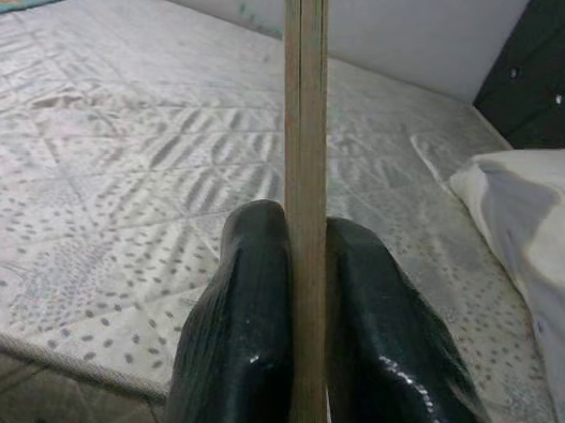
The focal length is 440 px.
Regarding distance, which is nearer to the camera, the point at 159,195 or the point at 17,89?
the point at 159,195

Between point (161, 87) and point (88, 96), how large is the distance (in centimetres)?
15.6

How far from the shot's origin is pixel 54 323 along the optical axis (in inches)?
13.45

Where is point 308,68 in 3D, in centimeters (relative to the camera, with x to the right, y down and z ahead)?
(0.5, -2.8, 8.6)

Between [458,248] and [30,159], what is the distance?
59.6 cm

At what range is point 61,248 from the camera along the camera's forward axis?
404 millimetres

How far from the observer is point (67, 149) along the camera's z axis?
0.544 m

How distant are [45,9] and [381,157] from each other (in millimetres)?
834

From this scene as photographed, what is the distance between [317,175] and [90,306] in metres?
0.339

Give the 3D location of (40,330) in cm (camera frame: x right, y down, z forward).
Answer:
(-18.7, 9.2, 33.4)

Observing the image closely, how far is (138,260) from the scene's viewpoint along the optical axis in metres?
0.426

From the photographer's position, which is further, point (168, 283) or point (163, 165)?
point (163, 165)

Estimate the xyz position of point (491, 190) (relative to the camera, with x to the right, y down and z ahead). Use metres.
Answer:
(0.333, -0.034, 0.705)

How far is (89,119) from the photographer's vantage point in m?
0.625

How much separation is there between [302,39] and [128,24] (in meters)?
1.159

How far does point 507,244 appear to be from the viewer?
0.623 m

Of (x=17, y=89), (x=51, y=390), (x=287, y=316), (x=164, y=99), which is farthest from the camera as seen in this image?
(x=164, y=99)

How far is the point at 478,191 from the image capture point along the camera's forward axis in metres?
0.734

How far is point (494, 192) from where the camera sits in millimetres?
694

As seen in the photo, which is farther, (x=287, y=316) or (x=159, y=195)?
(x=159, y=195)

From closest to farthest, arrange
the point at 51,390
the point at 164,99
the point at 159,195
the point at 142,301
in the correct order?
the point at 51,390, the point at 142,301, the point at 159,195, the point at 164,99

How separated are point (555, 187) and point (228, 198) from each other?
0.451 meters

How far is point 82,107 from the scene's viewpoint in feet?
2.131
